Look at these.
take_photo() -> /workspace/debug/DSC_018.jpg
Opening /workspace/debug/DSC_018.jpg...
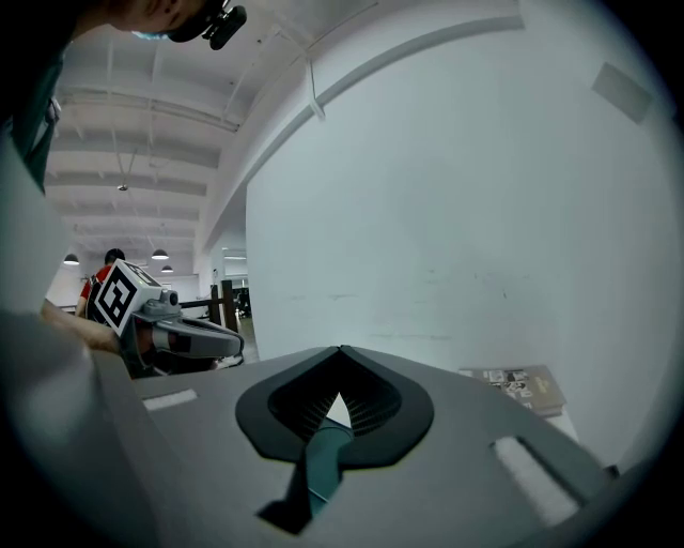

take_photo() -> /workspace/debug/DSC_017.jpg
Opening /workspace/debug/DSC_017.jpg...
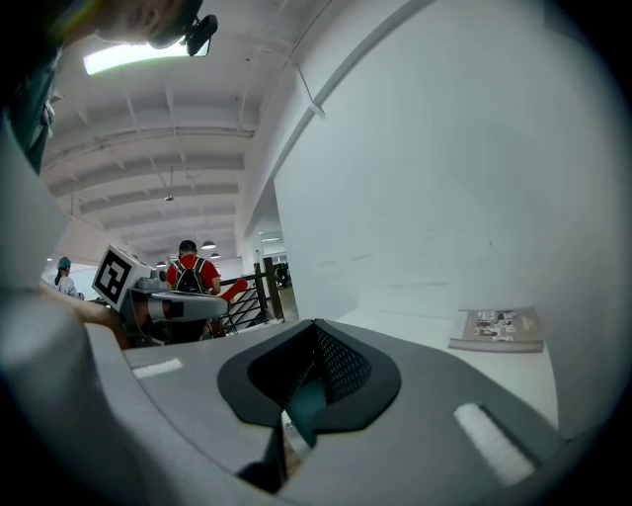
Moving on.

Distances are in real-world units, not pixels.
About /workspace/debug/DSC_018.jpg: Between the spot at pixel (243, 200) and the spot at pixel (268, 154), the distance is 794 millimeters.
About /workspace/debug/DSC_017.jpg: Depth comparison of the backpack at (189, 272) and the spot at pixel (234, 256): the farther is the spot at pixel (234, 256).
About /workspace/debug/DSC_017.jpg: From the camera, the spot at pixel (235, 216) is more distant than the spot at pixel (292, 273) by 3378 millimeters.
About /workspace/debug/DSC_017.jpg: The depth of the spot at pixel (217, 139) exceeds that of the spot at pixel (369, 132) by 1605 millimeters.
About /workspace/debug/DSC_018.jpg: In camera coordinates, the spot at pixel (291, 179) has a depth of 853 millimeters.
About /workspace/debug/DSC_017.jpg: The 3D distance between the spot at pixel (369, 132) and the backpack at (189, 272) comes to 1521 millimeters.
